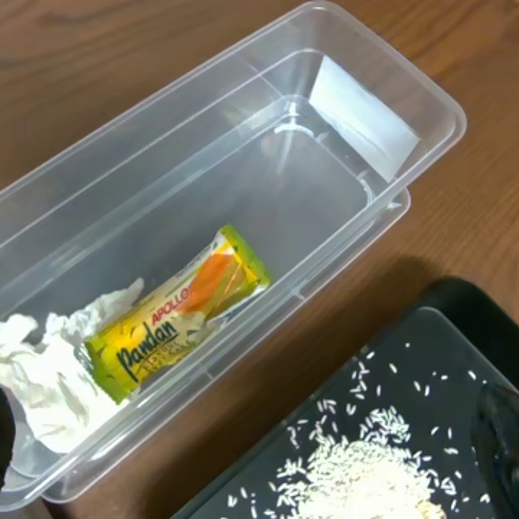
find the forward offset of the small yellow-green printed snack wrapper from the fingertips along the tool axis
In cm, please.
~18.0 cm
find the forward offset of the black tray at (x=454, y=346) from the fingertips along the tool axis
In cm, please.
~19.8 cm
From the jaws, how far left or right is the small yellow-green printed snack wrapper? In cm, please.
5.1 cm to the left
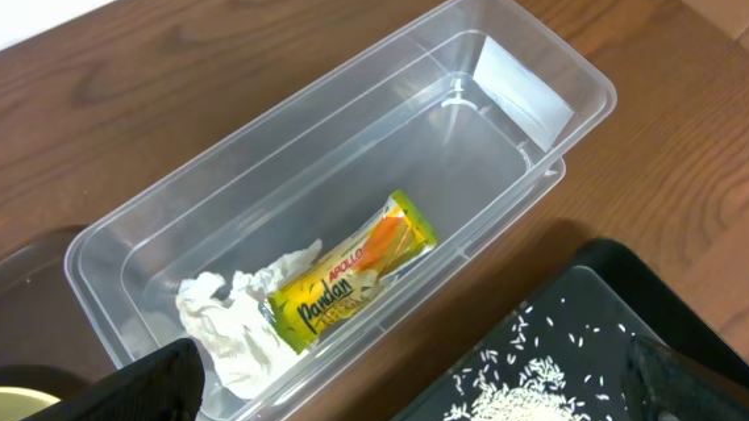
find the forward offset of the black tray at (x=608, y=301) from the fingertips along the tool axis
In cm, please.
~19.8 cm
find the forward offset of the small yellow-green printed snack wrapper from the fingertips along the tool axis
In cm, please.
~18.0 cm
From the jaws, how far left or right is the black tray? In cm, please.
15.4 cm to the right
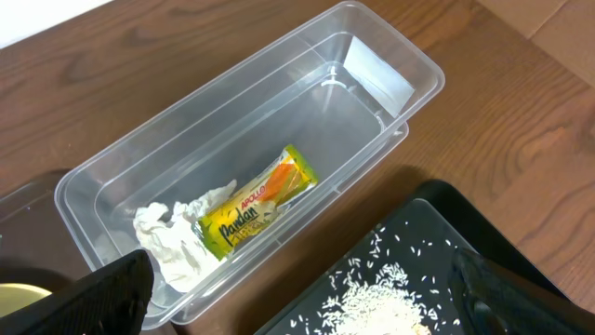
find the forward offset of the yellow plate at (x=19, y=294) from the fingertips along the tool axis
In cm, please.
~11.9 cm
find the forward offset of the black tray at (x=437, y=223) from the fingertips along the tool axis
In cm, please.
~19.4 cm
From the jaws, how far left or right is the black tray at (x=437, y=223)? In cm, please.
15.0 cm to the right
